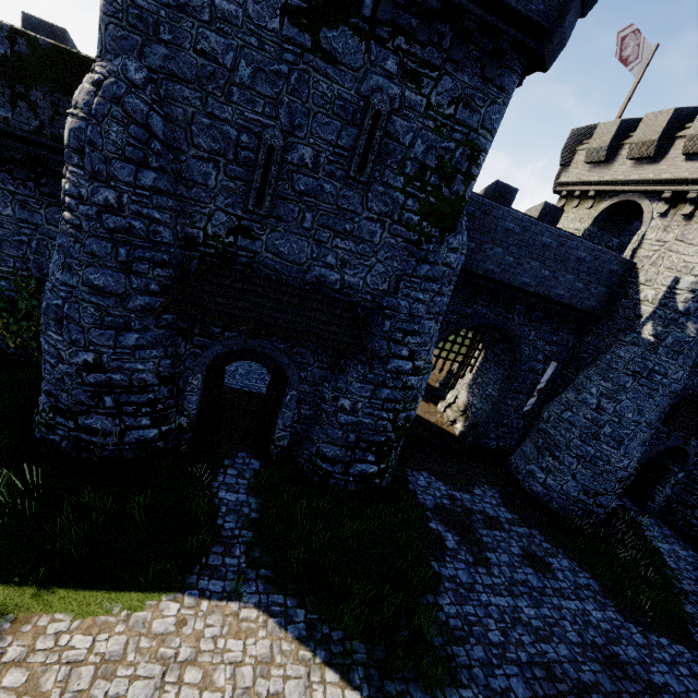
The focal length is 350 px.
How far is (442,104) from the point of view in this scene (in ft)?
30.1

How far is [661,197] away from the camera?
15023mm

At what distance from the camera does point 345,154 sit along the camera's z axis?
927 cm

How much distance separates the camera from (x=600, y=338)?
53.0 feet

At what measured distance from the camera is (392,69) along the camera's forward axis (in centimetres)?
868

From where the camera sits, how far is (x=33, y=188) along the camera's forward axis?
1101 cm

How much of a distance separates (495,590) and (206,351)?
11.6 metres

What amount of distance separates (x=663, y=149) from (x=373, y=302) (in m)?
15.0

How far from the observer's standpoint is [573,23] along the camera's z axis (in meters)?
8.69

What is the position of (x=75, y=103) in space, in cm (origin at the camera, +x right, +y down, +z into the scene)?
(-606, -546, 774)

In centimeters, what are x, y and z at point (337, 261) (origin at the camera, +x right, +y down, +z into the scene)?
(-34, -262, 1040)

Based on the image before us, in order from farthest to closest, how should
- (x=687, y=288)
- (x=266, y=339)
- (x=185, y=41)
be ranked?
(x=687, y=288)
(x=266, y=339)
(x=185, y=41)

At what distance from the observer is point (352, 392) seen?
11.5 meters

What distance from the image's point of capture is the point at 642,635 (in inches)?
438

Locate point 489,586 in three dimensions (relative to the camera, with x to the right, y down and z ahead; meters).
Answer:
(4.38, 7.41, 10.90)

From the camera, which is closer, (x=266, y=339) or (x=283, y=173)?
(x=283, y=173)

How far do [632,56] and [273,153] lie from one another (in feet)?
66.9

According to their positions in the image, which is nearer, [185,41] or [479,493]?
[185,41]

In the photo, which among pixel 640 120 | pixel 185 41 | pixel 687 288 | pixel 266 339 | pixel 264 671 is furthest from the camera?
pixel 640 120

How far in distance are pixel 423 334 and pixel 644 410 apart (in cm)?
1026

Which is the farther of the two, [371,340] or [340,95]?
[371,340]

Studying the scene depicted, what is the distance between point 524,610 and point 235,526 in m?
8.96

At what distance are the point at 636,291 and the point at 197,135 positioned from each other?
57.9ft
